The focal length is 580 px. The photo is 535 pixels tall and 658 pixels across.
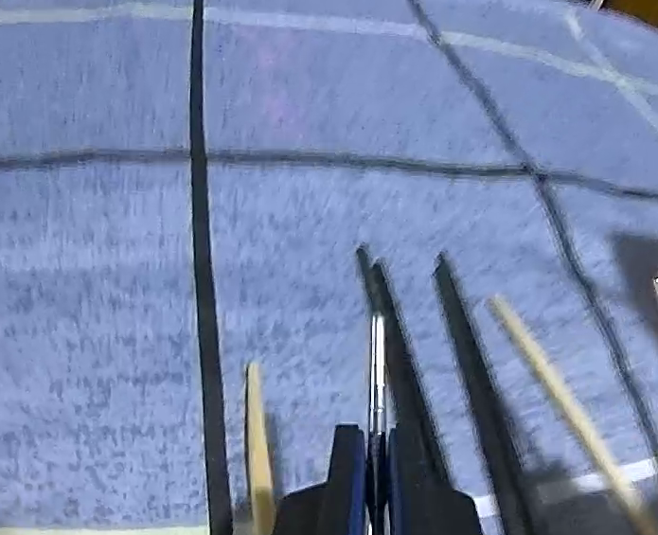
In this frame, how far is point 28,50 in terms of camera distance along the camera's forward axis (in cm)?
28.7

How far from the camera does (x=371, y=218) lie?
9.70 inches

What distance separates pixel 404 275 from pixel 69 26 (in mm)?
255

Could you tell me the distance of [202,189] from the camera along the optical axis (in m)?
0.238

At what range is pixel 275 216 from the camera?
23.6 cm

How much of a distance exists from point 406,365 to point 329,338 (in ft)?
0.094

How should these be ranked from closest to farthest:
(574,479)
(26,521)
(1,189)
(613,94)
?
(26,521) → (574,479) → (1,189) → (613,94)

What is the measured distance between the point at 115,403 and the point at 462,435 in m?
0.115

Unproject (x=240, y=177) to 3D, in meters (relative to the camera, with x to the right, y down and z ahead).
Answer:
(-0.038, -0.039, 0.246)

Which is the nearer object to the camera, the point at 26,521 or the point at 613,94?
the point at 26,521

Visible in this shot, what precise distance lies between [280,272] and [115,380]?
7.4cm

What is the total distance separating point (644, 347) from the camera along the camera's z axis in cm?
22.8

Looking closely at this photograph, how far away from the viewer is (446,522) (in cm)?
8.5

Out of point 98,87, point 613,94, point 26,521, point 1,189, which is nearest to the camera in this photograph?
point 26,521

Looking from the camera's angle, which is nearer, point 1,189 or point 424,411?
point 424,411

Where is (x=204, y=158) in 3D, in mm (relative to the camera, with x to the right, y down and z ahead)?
(-55, -48, 251)

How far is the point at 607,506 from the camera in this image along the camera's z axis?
0.579 feet

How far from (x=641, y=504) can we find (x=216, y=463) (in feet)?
0.494

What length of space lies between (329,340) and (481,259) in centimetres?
8.2

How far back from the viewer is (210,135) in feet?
0.859

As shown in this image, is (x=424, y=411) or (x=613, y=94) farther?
(x=613, y=94)

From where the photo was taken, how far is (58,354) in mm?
177

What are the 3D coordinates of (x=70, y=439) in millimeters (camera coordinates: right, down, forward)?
(-80, 51, 160)
